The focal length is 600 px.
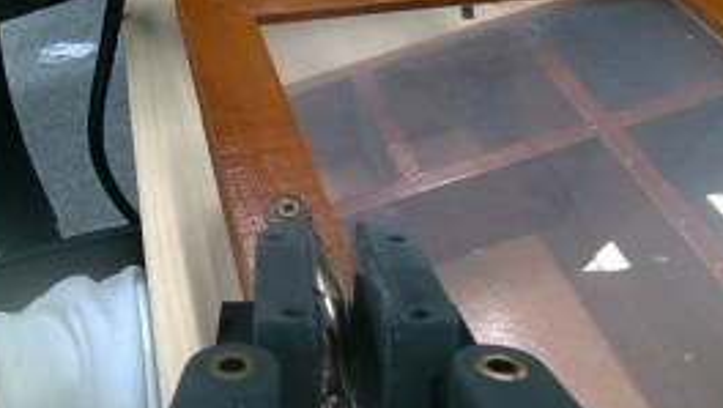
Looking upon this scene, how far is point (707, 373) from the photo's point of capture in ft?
0.467

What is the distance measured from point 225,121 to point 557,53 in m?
0.120

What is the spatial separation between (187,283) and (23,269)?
26.6 centimetres

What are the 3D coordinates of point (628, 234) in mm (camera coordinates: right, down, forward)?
(74, 9, 179)

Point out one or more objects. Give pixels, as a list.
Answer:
- small metal clasp [330,305]

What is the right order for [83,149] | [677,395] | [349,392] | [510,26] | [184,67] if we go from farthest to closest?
[83,149] → [184,67] → [510,26] → [677,395] → [349,392]

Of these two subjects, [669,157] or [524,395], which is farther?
[669,157]

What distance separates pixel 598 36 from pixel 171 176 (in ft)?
0.632

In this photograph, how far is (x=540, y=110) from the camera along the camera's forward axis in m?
0.201

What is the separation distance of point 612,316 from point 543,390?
0.098 m

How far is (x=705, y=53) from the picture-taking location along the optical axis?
228mm

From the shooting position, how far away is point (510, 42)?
215 millimetres

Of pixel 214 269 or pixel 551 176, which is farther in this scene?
pixel 214 269

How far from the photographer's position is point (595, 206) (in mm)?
183

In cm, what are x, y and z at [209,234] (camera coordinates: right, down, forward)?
(-7.0, 1.4, 26.4)

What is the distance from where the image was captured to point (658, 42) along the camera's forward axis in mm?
229

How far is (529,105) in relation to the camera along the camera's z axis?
201 millimetres

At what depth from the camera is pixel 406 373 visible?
0.078 m
